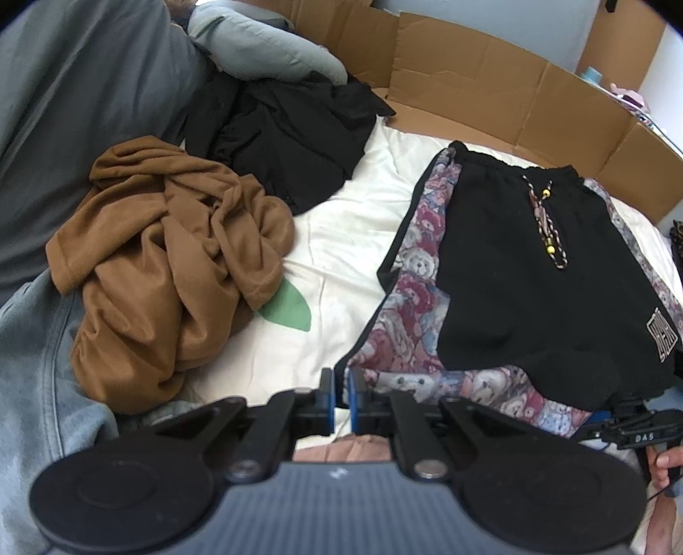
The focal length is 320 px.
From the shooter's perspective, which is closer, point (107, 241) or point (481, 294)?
point (107, 241)

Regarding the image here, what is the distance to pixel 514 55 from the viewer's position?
0.384 meters

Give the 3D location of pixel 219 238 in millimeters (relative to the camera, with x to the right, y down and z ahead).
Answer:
(-107, -54, 262)

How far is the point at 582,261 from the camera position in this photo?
14.22 inches

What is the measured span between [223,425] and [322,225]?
302mm

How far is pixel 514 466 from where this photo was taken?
55mm

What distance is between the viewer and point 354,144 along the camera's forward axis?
14.76 inches

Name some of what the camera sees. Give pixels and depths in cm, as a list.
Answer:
- black garment (290, 132): 35.2 cm
- white bed sheet (342, 239): 35.3 cm
- crumpled brown garment (171, 265): 21.9 cm
- cardboard wall (491, 98): 46.9 cm

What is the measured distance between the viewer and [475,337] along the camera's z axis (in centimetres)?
30.9

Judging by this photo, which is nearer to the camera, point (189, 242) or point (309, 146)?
point (189, 242)

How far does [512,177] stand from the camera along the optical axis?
396 millimetres

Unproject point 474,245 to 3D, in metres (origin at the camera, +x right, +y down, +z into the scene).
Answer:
(0.168, -0.068, 0.363)

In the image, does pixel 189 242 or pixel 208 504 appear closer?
pixel 208 504

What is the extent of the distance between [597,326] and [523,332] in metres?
0.137

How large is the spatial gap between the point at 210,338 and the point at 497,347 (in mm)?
282

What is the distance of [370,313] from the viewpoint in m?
0.315

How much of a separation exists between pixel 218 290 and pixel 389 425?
19.2 cm

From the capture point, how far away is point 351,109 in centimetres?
37.1
